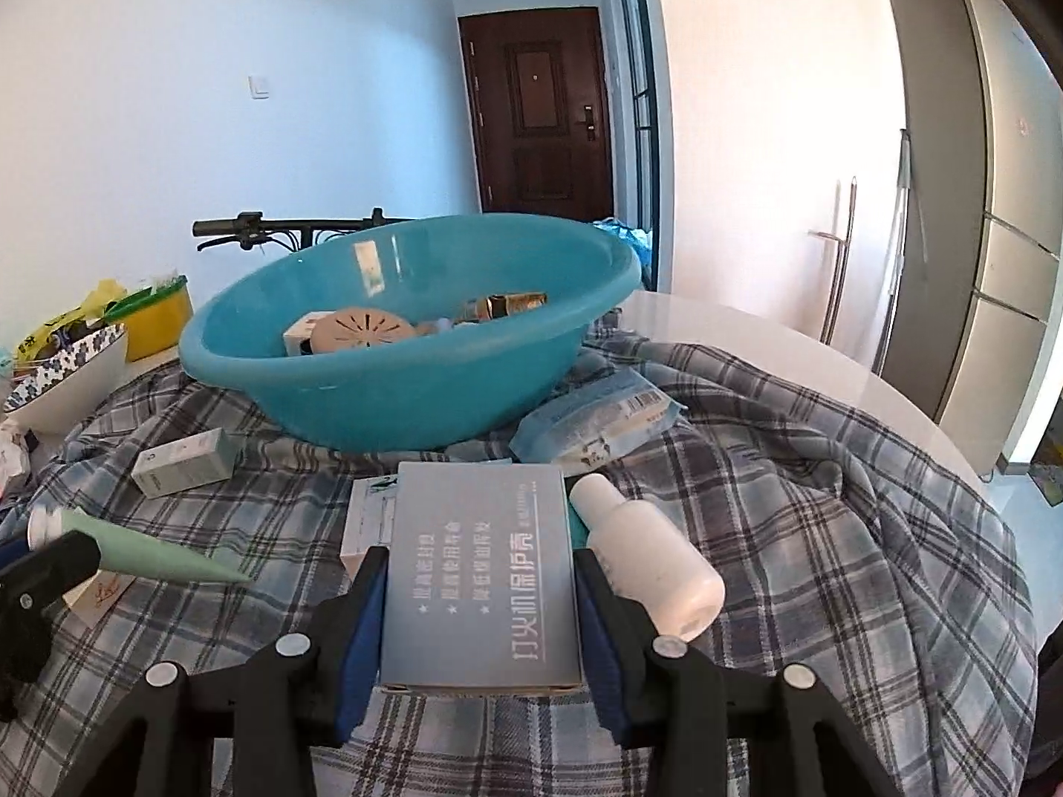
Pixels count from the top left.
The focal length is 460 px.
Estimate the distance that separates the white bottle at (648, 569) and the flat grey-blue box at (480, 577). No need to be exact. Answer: roughly 8 cm
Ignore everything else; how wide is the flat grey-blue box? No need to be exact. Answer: roughly 5 cm
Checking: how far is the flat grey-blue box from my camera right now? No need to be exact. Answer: roughly 11 cm
